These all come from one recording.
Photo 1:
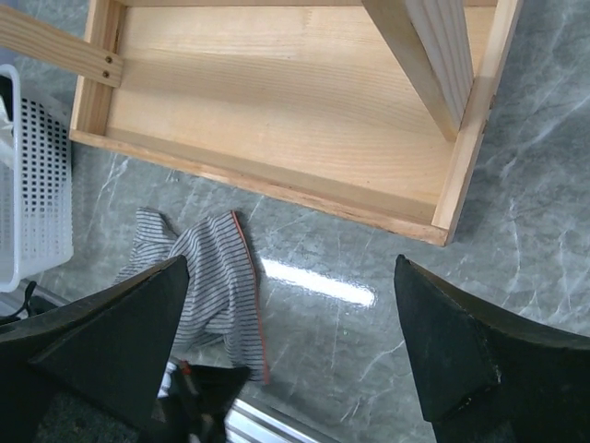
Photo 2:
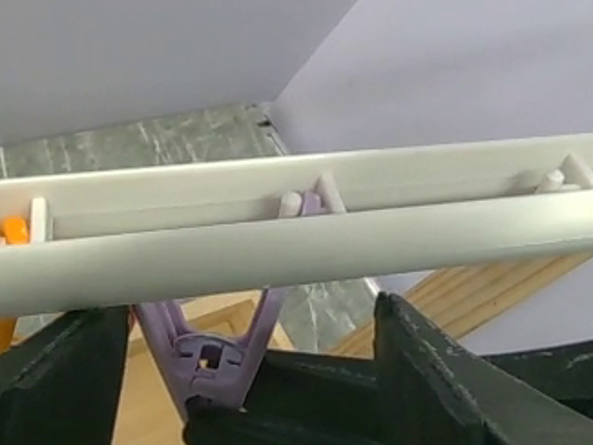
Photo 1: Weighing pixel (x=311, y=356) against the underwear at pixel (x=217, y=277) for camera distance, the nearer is pixel (x=311, y=356).
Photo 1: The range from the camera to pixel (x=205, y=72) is 49 cm.
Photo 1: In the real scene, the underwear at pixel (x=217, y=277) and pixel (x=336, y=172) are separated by 22 cm, point to point.
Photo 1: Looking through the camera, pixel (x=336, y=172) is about 40 cm away.
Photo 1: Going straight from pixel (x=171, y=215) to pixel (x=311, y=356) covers 28 cm.
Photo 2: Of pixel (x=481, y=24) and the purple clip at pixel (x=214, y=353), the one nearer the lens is the purple clip at pixel (x=214, y=353).
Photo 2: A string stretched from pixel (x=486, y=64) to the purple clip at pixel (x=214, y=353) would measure 64 cm.
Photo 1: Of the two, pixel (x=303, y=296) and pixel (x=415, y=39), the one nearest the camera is pixel (x=415, y=39).
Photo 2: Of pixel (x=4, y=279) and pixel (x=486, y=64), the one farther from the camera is pixel (x=486, y=64).
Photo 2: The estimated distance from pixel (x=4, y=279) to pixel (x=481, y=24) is 70 cm.
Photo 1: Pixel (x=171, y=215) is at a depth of 53 cm.
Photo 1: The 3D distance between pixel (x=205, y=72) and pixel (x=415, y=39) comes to 41 cm.
